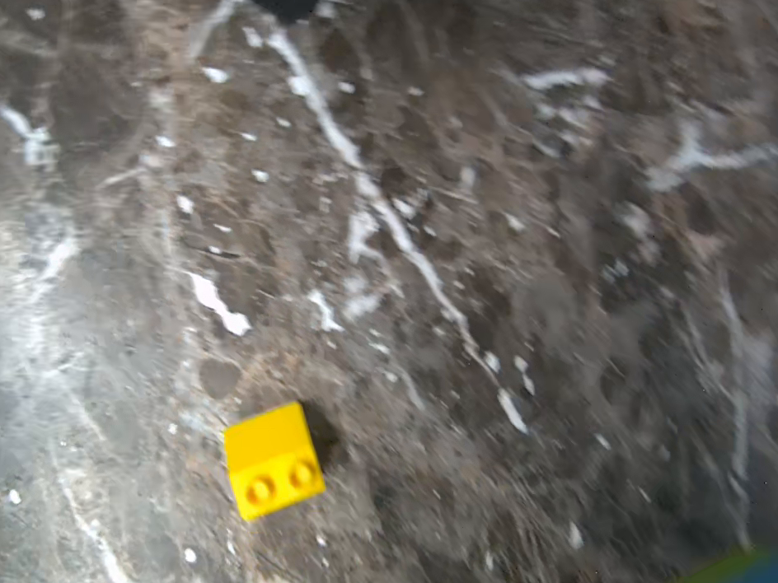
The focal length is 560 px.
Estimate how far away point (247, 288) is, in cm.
23.7
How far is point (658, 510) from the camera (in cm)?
25.2
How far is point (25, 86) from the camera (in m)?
0.232
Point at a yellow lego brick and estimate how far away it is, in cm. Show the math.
Location: (272, 462)
Edges: (258, 415), (284, 507)
Size in pixels = √((284 - 258)² + (507 - 415)²) = 96 px
True size ≈ 3.5 cm
Depth = focal length × true size / size in pixels = 560 × 3.5 / 96 = 20.4 cm
